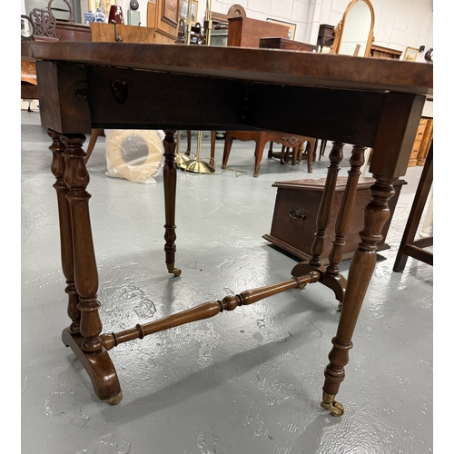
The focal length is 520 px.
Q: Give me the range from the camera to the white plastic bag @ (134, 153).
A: 10.2 ft
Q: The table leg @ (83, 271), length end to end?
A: 2.0 ft
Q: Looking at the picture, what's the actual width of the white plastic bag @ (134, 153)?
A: 1.1 ft
